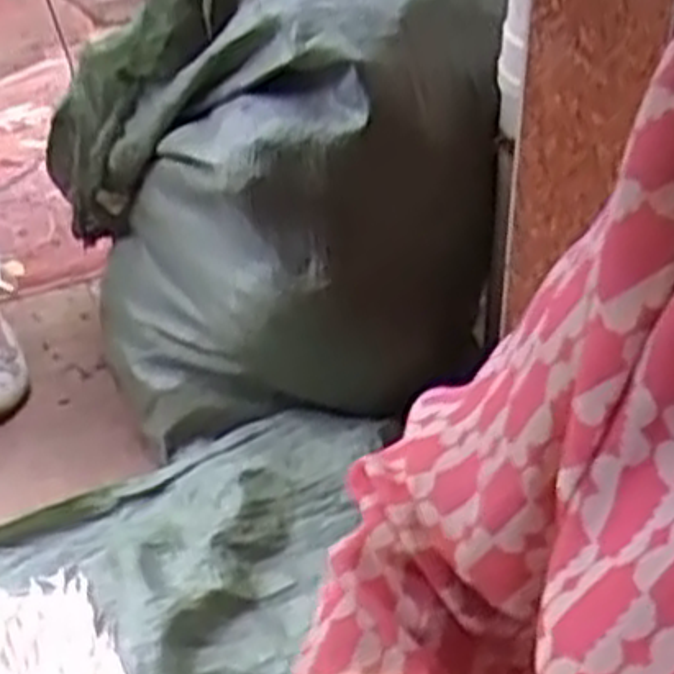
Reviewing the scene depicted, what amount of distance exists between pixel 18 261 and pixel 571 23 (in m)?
1.31

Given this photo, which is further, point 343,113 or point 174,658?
point 343,113

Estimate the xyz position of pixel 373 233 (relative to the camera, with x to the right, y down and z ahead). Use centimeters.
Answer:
(3.6, -10.3, 120.5)

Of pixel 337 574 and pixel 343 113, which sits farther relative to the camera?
pixel 343 113

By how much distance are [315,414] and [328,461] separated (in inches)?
3.69

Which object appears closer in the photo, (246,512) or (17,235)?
(246,512)

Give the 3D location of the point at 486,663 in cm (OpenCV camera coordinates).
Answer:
(5.0, 11.0, 40.6)

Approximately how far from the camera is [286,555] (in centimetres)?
116.6

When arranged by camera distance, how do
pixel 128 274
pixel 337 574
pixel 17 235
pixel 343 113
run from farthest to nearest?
pixel 17 235
pixel 128 274
pixel 343 113
pixel 337 574

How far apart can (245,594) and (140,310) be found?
1.360ft

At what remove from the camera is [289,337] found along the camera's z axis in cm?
120.8

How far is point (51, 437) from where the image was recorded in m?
1.51

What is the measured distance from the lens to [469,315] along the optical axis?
1368 mm

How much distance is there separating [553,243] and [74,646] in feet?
1.82

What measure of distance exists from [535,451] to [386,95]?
2.786 ft

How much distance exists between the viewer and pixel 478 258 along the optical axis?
1.34 meters

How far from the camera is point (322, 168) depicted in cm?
117.6

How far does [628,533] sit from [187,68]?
107.0cm

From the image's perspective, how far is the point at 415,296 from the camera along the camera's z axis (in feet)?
4.24

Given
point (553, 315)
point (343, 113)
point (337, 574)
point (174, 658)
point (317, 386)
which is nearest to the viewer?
point (553, 315)

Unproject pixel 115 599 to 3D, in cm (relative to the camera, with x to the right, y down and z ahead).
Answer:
(-21.2, 25.1, 113.6)

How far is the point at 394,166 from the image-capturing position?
1187mm

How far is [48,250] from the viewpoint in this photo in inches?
82.77
